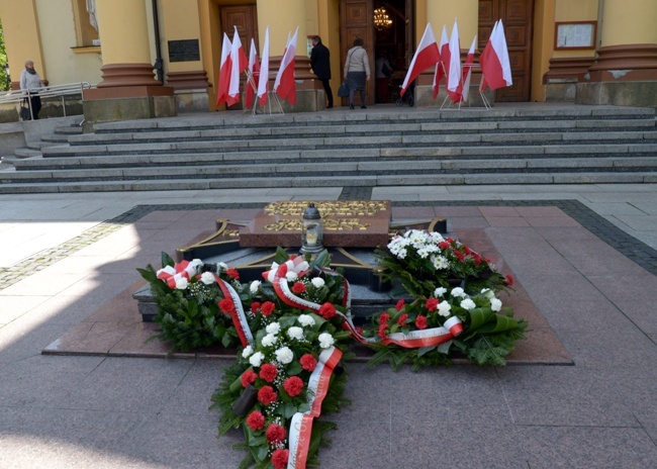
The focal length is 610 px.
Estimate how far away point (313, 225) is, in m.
4.219
